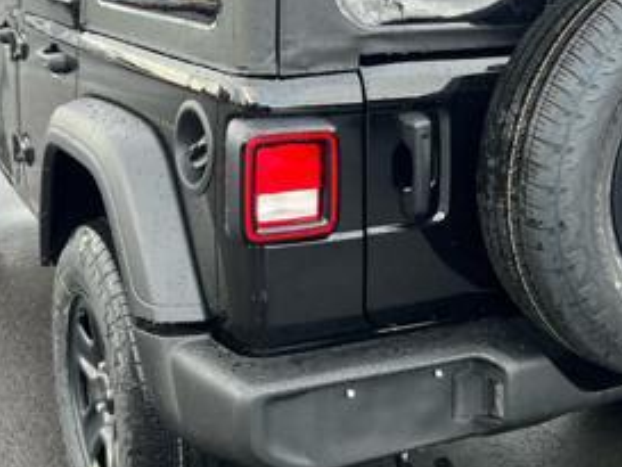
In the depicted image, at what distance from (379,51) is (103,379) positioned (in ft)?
3.82

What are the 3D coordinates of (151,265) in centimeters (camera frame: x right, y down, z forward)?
(-34, 7, 245)

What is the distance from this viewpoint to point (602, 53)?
210cm

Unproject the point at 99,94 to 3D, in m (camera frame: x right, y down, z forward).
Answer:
(-0.55, -0.36, 2.97)

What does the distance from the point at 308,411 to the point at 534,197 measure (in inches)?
24.4

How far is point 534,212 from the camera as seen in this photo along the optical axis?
84.2 inches

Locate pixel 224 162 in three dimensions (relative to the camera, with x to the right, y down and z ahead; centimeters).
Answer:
(-17, -14, 226)

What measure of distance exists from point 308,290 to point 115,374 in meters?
0.61

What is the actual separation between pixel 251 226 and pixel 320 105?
10.8 inches

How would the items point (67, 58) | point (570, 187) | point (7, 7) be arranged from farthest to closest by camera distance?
point (7, 7)
point (67, 58)
point (570, 187)

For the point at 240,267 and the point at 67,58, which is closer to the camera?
the point at 240,267

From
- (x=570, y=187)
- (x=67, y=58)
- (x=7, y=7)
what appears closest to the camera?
(x=570, y=187)

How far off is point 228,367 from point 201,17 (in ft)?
2.45

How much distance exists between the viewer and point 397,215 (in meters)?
2.38

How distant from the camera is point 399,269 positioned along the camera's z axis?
7.93ft

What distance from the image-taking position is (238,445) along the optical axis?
2.27 metres

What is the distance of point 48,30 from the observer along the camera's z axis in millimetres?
3436

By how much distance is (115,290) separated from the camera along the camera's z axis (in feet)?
8.84

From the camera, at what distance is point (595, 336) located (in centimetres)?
222

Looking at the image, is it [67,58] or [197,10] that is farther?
[67,58]

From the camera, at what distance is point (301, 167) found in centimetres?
224

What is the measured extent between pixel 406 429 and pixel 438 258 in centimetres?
37
